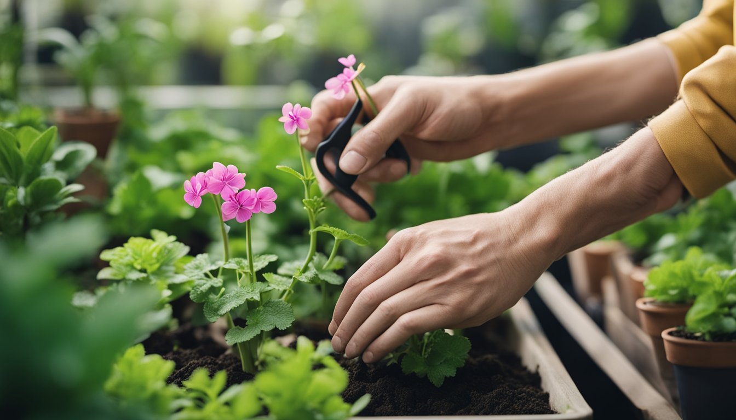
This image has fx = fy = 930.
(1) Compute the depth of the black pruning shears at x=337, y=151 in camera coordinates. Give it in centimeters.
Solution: 77.6 cm
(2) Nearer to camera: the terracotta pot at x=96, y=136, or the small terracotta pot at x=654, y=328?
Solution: the small terracotta pot
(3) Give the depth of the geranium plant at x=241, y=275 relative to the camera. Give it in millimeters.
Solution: 730 mm
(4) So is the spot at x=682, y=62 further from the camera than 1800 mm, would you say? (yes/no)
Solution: no
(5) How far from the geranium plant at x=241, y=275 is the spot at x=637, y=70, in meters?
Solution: 0.436 m
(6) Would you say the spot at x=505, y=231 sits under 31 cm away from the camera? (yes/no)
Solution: no
